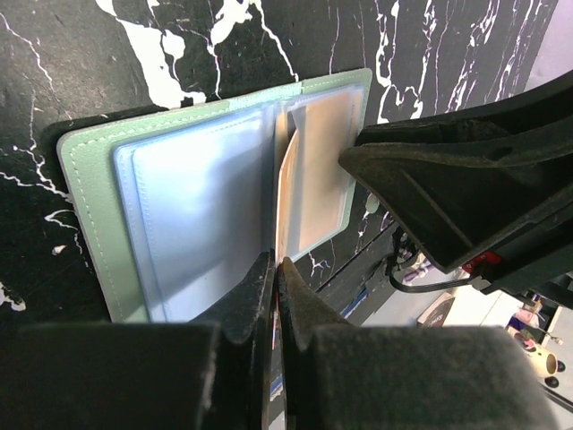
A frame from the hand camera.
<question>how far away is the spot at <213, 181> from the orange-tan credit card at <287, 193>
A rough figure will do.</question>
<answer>47 mm</answer>
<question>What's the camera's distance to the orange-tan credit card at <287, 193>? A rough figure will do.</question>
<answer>172 mm</answer>
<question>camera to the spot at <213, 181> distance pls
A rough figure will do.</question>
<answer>135 mm</answer>
